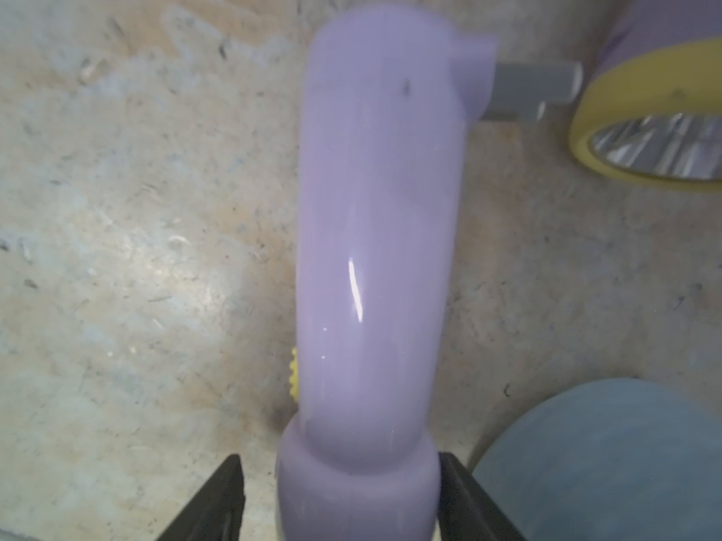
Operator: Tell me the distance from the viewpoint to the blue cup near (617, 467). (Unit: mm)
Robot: About 90 mm
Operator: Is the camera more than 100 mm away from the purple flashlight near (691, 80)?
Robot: Nope
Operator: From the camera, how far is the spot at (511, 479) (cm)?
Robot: About 10.1 cm
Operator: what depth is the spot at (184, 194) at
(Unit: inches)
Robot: About 3.2 in
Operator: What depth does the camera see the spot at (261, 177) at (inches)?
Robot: About 3.3 in
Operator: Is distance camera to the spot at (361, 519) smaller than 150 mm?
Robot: Yep
